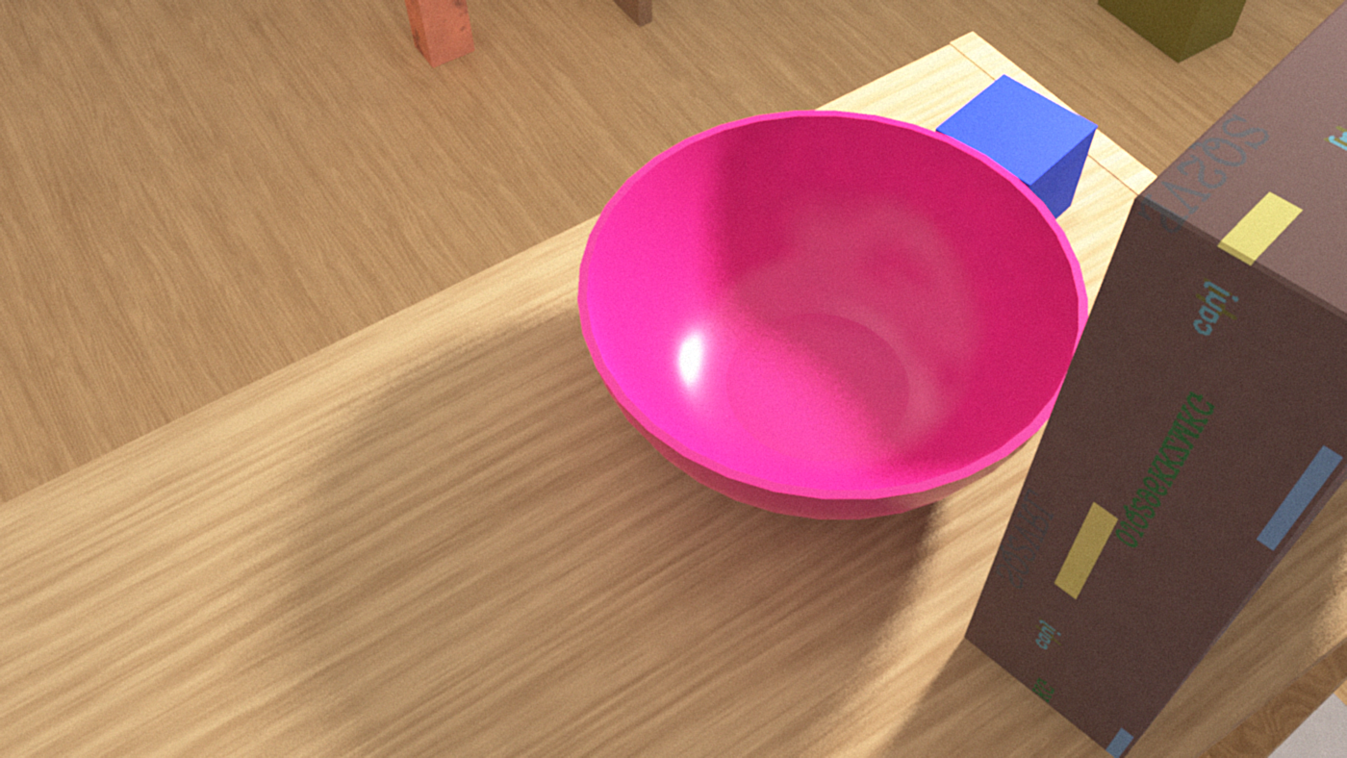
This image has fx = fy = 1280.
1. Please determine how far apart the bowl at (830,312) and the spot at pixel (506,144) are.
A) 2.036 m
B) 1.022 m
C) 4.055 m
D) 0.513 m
A
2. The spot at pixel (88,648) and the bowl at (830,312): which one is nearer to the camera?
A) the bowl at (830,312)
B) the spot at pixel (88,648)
B
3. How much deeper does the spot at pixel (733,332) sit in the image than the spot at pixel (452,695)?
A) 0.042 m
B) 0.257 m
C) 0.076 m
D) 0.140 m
C
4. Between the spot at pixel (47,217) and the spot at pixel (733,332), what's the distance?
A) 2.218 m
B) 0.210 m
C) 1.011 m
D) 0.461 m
A
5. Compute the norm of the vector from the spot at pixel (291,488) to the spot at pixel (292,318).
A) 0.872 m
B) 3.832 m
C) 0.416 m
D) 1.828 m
D
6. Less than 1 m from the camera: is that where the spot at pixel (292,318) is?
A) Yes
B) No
B
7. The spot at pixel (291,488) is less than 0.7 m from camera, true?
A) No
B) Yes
B
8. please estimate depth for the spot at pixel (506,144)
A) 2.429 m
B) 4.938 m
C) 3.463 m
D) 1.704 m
A
